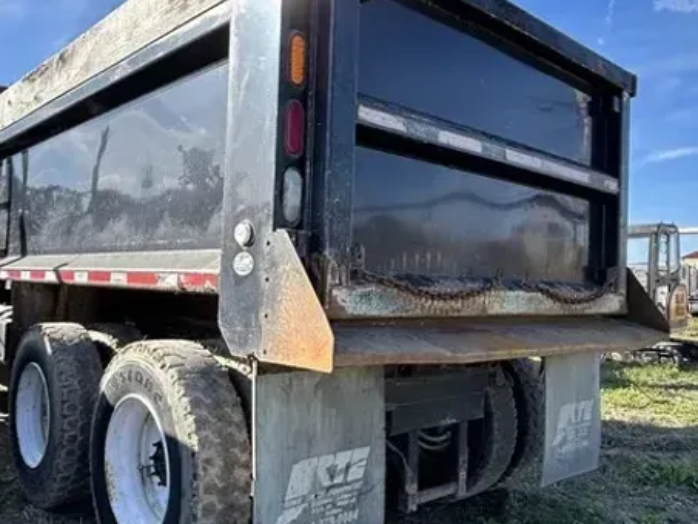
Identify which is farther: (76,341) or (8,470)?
(8,470)

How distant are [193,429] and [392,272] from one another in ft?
3.28

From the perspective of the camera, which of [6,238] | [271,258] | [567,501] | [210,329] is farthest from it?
[6,238]

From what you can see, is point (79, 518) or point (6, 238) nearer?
point (79, 518)

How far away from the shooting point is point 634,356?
1242 cm

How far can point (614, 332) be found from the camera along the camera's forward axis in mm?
3728

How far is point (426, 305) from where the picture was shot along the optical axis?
2773 mm

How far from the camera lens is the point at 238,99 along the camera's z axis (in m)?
2.56

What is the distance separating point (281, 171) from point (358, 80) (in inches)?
20.6

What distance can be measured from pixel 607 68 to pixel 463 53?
1162mm

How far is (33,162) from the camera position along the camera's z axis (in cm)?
491

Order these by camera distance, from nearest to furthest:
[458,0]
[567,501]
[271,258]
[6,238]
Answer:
1. [271,258]
2. [458,0]
3. [567,501]
4. [6,238]

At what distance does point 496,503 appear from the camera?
4.16 metres

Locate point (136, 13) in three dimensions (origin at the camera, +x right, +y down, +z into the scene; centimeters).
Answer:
(-106, -124, 341)

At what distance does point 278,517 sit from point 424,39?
204 centimetres

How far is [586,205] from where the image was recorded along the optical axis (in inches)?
159

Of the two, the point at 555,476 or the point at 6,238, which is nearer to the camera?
the point at 555,476

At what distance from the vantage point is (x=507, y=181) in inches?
137

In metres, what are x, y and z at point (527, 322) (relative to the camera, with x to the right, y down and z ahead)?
(0.87, 0.30, 3.36)

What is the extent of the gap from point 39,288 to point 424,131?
3.09 metres

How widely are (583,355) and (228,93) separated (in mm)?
2417

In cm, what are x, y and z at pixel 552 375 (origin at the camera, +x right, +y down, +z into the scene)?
(108, 60, 367)

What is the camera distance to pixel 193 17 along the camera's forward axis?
2.92 meters
